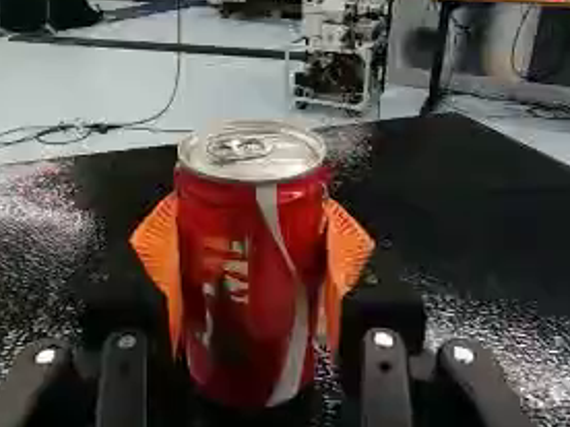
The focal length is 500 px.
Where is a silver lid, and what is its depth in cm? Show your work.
Position in the image: (242, 149)
Edges: (178, 151), (325, 151)
Span in pixels = 325 − 178 = 147 px
Real span ≈ 5.5 cm
Depth = focal length × real span ÷ span in pixels = 500 × 5.5 ÷ 147 = 18.7 cm
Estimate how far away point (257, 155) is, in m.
0.187
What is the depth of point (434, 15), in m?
3.323
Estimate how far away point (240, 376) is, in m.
0.201
